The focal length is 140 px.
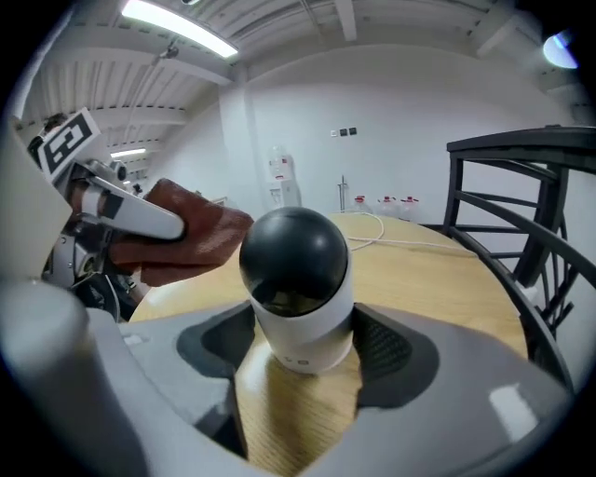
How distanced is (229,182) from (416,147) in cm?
277.6

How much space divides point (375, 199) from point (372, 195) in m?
0.068

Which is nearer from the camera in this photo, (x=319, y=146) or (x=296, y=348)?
(x=296, y=348)

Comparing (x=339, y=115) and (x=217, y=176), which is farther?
(x=217, y=176)

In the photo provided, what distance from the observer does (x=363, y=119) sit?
1.271 m

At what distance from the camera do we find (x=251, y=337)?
79 millimetres

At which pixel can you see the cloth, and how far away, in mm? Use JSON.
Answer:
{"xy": [191, 234], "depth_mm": 115}

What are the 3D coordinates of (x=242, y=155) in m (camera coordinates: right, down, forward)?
(-0.844, -1.157, 1.753)

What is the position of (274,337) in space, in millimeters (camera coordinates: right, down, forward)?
(-16, 61, 72)

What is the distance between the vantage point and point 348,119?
1.326 m

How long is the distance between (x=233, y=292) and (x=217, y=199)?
107.97 inches

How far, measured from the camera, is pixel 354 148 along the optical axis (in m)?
1.458

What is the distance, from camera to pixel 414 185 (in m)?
1.344

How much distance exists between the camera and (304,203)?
195.4 cm

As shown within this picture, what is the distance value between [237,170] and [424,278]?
2.322 metres

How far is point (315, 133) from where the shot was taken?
152.0 centimetres

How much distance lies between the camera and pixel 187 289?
0.609 ft

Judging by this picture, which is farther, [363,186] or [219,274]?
[363,186]
